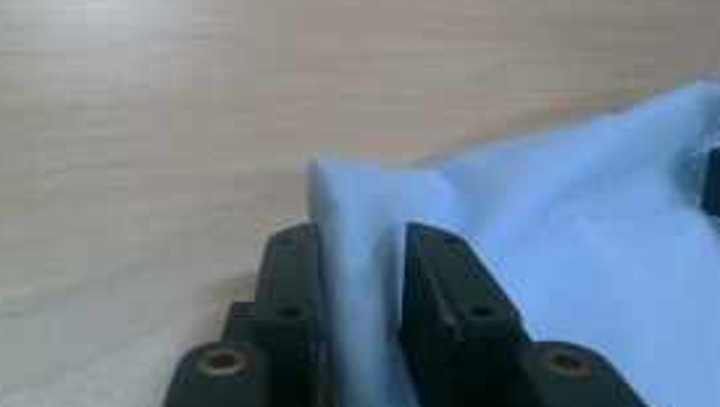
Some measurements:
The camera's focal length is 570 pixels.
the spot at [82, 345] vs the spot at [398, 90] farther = spot at [398, 90]
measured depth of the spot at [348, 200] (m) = 0.112
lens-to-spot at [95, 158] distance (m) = 0.113
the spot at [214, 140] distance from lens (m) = 0.132
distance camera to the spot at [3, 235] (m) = 0.095
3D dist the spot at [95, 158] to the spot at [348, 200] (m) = 0.052
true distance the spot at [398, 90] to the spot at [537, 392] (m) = 0.127
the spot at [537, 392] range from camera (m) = 0.065
